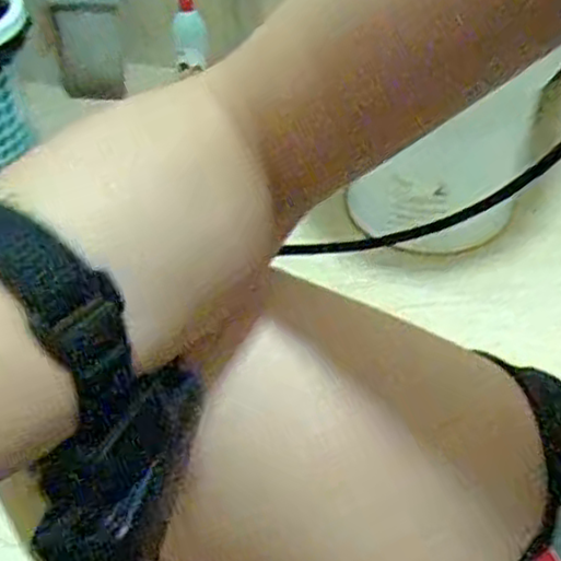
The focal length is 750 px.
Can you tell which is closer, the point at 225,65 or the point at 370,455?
the point at 225,65

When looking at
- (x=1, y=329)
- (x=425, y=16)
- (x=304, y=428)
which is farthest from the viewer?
(x=304, y=428)

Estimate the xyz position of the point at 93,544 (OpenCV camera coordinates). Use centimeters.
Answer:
(-5.6, 7.9, 22.7)

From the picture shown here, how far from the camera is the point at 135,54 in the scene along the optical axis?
4.500 ft

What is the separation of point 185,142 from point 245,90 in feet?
0.093

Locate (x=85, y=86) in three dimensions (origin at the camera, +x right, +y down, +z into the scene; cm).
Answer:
(-34.7, -34.5, 133.1)

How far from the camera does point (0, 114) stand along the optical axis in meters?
0.993

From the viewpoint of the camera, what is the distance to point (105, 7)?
3.833ft

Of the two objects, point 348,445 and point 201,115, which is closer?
point 201,115

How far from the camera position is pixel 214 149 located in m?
0.272

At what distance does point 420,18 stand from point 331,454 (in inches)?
7.21

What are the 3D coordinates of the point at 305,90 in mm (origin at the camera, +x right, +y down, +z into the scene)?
(9, -69, 269)

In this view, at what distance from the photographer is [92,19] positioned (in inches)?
45.98

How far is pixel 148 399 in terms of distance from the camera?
0.237 m

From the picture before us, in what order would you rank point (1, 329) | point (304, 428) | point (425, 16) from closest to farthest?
point (1, 329) → point (425, 16) → point (304, 428)

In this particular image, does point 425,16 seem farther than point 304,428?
No

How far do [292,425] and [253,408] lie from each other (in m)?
0.021

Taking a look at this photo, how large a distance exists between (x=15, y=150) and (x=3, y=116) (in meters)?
0.071

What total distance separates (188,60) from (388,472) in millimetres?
971

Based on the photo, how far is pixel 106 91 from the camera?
1412mm

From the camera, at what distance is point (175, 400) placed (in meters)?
0.249

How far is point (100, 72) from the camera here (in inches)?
52.96
